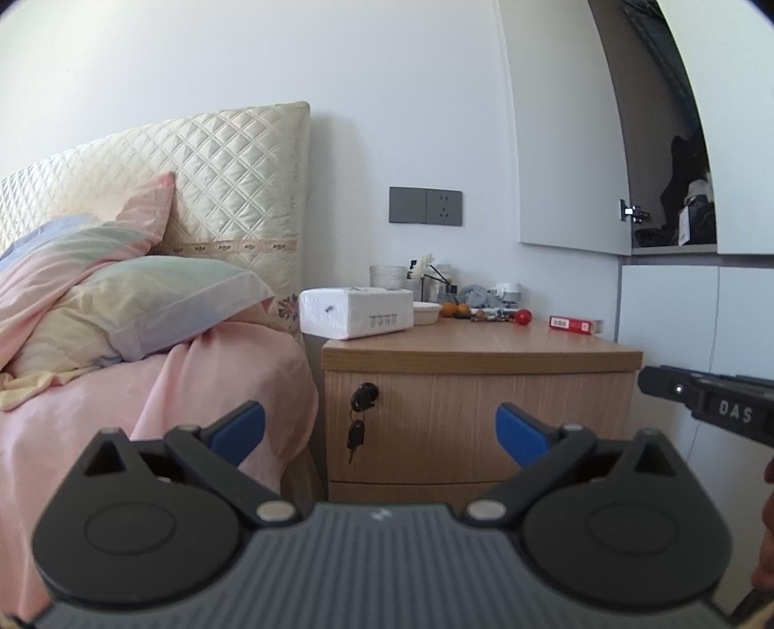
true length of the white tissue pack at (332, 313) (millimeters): 155
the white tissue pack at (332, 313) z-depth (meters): 0.416
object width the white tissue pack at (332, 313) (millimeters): 58
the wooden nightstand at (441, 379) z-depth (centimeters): 37.6
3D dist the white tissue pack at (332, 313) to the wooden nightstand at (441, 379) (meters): 0.147
